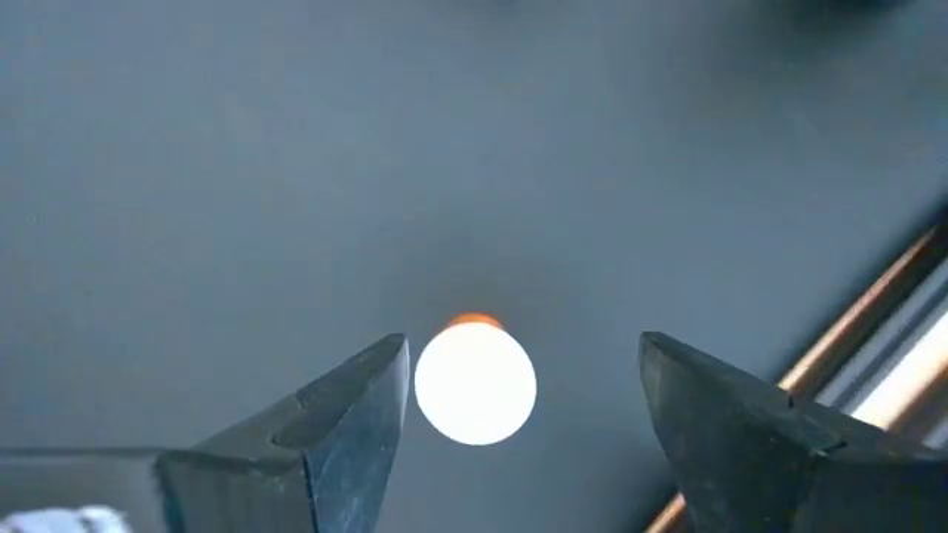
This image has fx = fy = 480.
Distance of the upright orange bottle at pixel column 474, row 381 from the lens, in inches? About 7.4 inches
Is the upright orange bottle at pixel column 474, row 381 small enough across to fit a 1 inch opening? No
